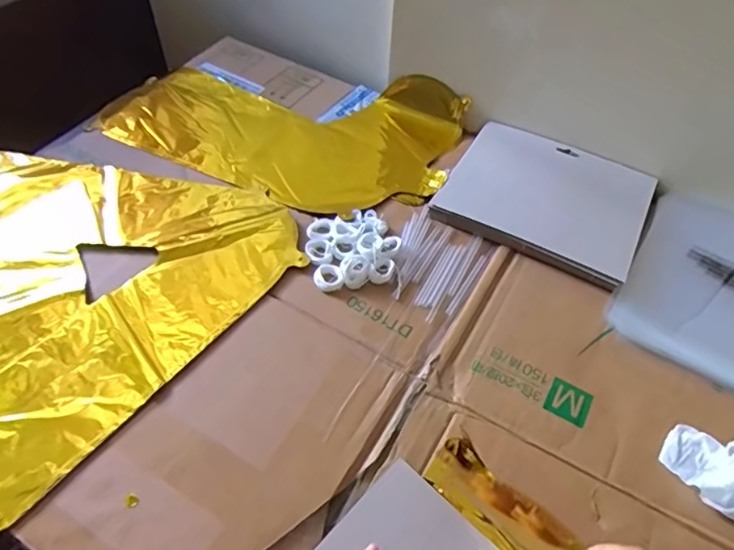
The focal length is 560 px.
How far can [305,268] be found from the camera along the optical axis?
1.718ft

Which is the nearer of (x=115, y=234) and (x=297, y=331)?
(x=297, y=331)

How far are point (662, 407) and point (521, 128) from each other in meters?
0.346

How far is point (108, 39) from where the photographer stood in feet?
3.383

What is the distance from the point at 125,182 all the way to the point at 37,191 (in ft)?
0.271

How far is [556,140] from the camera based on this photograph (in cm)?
64.4

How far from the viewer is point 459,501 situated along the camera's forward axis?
401 mm

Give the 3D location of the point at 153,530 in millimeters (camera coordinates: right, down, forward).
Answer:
(-148, 177, 389)

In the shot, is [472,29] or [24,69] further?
[24,69]

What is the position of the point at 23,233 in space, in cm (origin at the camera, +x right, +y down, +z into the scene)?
(-32.8, -4.0, 53.5)

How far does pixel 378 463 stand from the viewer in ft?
1.380

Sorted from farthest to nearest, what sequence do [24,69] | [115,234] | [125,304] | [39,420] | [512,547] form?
[24,69] > [115,234] > [125,304] > [39,420] > [512,547]

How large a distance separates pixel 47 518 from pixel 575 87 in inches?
26.19

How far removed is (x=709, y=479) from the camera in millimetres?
404

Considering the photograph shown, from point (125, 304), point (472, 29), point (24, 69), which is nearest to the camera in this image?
point (125, 304)

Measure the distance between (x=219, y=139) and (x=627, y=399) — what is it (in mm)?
498

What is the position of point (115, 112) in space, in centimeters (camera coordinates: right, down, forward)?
(-30.7, -19.8, 68.5)

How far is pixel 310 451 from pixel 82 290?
253 millimetres

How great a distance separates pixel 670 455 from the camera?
0.426 meters

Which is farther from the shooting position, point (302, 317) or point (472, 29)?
point (472, 29)

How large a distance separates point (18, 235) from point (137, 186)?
11.6 centimetres

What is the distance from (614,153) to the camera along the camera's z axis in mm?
637

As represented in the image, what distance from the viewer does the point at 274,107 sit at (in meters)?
0.685
